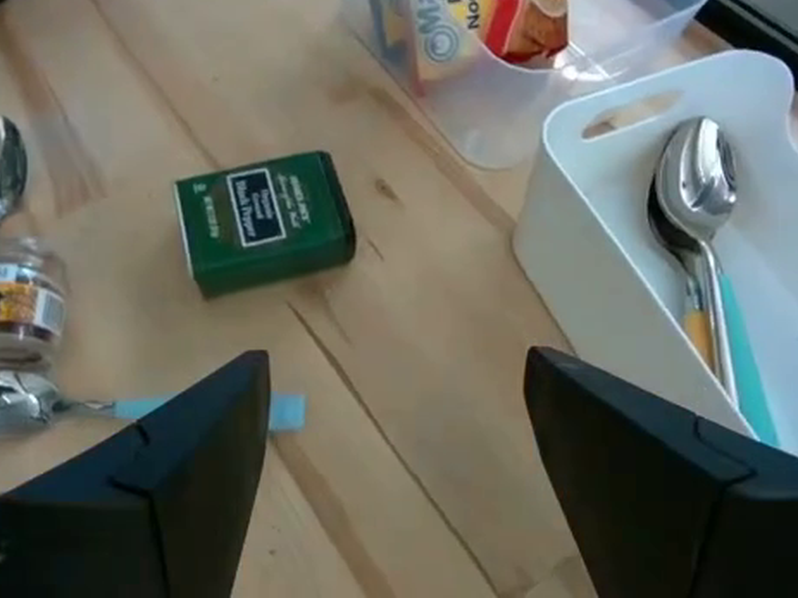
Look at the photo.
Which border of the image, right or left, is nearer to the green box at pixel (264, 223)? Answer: left
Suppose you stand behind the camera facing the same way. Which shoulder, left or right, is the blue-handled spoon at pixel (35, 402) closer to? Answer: left
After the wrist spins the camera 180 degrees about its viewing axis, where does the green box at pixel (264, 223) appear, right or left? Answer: right
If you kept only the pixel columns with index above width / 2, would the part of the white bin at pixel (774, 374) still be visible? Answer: yes
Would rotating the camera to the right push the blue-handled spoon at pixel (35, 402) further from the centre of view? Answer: yes
